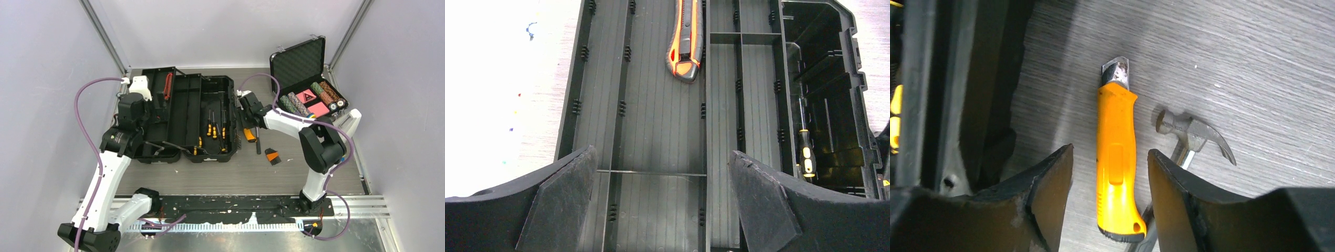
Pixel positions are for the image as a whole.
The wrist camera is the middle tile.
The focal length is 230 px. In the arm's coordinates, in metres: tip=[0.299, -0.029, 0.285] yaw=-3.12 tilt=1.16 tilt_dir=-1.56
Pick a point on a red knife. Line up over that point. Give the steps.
Red knife: pixel (685, 42)
Spot straight below the gripper: (662, 169)
Error right in the image: about 0.026 m
Error up in the image: about 0.136 m
Image right, in the arm's axes = (cos(yaw), sin(yaw)) = (cos(-3.12), sin(-3.12)) = (-1.000, -0.022)
Image up, in the arm's axes = (-sin(yaw), cos(yaw)) = (0.022, -1.000)
Move = error right * image right + error up * image up = 0.026 * (-1.000, -0.022) + 0.136 * (0.022, -1.000) = (-0.023, -0.137) m
Target = tip + move = (0.299, -0.029) + (-0.023, -0.137) = (0.276, -0.166) m
Length of the move = sqrt((-0.023)^2 + (-0.137)^2) = 0.139 m
Lined up already (within 0.02 m)? 0.139 >= 0.02, so no
